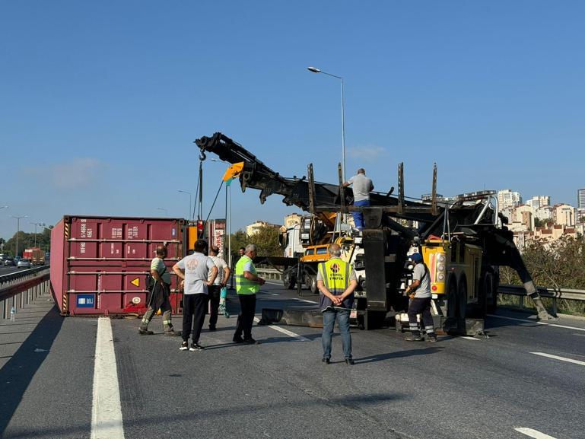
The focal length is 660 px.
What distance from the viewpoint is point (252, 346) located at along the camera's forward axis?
11.2 m

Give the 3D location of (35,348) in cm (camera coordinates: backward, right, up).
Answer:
(-1065, -417, -209)

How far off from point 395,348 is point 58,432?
666cm

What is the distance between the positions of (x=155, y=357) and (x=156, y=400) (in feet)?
9.70

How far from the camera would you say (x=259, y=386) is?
764cm

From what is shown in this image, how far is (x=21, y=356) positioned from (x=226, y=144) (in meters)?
7.73

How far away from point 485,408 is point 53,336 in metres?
8.37

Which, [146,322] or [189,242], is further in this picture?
[189,242]

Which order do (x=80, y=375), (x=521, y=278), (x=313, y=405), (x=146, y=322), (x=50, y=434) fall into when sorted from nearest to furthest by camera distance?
(x=50, y=434) → (x=313, y=405) → (x=80, y=375) → (x=146, y=322) → (x=521, y=278)

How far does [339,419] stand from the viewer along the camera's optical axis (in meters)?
6.17

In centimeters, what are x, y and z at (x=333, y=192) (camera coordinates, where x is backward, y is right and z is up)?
(-1666, 104, 69)

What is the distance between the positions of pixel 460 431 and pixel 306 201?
11418mm

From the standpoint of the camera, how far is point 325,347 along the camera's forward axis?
9.39 metres

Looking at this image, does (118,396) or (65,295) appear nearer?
(118,396)

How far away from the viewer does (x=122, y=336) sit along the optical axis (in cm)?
1231

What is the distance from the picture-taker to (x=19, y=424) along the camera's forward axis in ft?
19.5

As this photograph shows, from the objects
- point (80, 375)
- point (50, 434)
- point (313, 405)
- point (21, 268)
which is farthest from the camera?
point (21, 268)

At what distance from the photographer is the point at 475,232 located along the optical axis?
16310mm

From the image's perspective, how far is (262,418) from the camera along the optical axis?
6149mm

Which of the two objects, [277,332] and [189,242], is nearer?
[277,332]

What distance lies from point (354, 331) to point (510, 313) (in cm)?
804

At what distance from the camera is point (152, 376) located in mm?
8290

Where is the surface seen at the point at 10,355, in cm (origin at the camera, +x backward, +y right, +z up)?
(-984, -423, -204)
